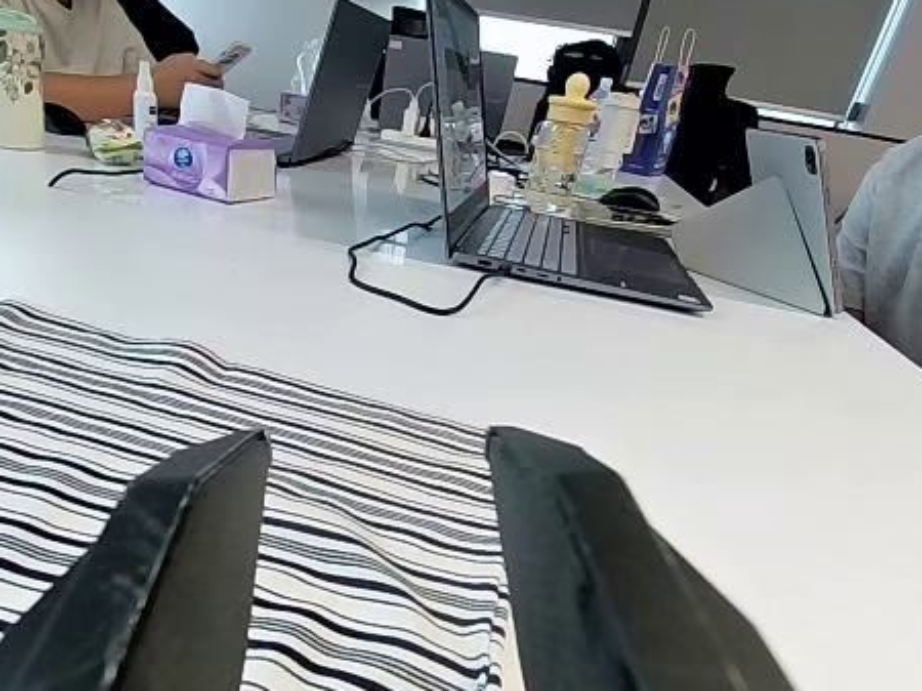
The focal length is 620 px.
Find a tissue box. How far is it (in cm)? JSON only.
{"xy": [205, 163], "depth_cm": 70.7}
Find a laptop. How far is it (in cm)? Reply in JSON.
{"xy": [627, 265], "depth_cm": 69.7}
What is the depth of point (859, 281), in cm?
87.0
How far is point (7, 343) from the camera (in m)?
0.335
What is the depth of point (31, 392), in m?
0.297
